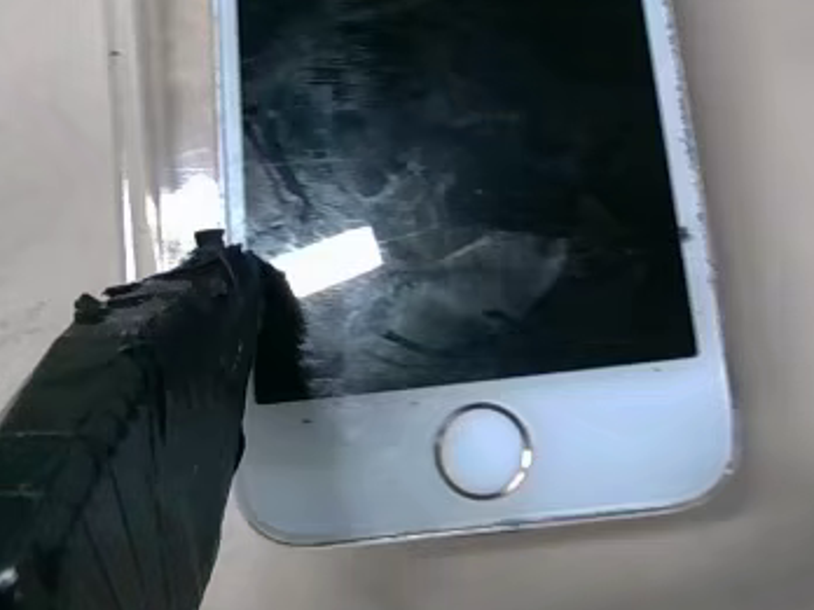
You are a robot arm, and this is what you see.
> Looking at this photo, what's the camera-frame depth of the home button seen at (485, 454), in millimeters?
Around 97 mm
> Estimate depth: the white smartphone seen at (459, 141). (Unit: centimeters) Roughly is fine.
Around 11 cm
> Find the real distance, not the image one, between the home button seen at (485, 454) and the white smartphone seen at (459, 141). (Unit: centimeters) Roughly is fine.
Around 3 cm
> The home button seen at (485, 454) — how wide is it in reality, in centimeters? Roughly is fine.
Around 1 cm
